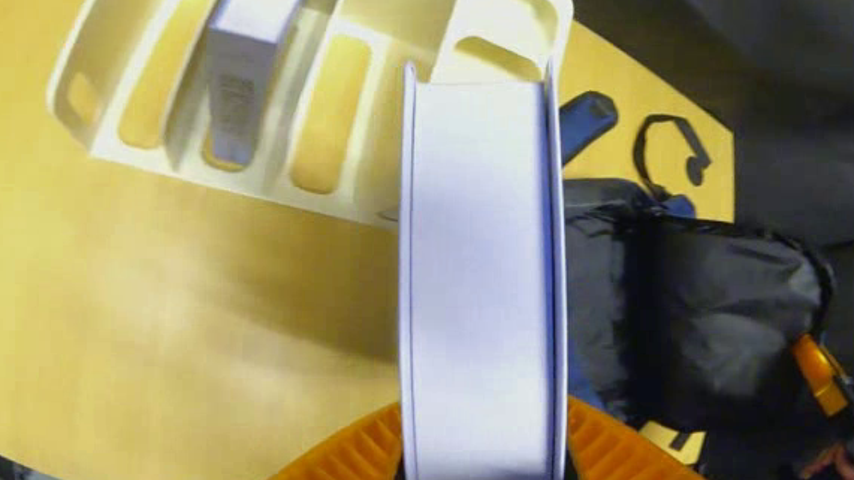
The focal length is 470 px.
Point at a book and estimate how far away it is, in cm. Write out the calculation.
Location: (477, 319)
Edge pixels: (398, 343), (565, 340)
Span in pixels = sqrt((565 - 398)**2 + (343 - 340)**2) = 167 px
Actual span ~ 3.7 cm
Depth = focal length * actual span / span in pixels = 470 * 3.7 / 167 = 10.4 cm
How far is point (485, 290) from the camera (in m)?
0.10
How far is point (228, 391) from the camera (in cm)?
30.4
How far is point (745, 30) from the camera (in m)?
0.51
